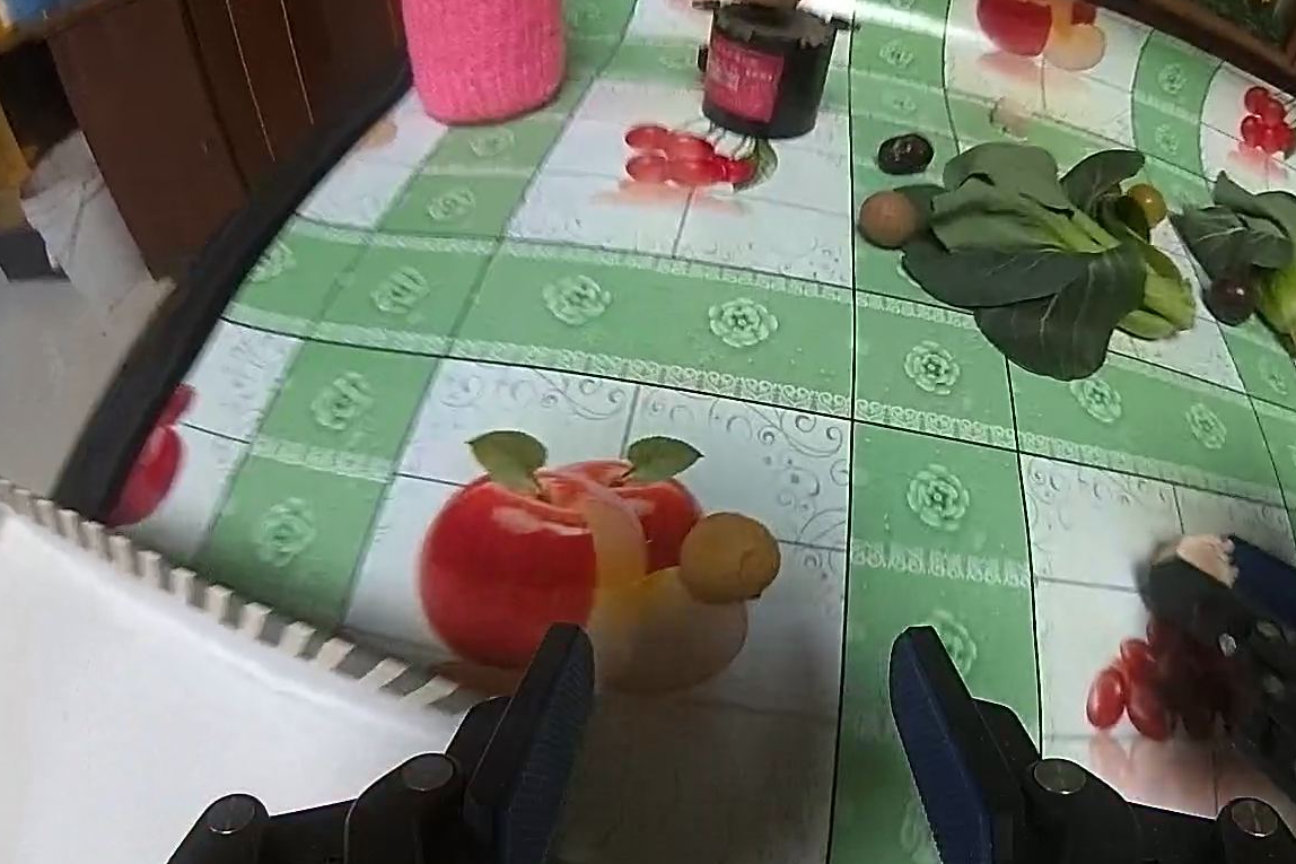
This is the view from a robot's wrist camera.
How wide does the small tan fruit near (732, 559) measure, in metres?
0.027 metres

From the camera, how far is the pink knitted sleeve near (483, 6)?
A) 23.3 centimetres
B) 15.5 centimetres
A)

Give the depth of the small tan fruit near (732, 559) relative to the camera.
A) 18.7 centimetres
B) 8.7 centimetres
A)

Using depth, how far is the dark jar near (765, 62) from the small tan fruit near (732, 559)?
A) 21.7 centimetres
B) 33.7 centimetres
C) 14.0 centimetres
A)

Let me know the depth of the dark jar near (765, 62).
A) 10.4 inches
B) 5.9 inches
A)

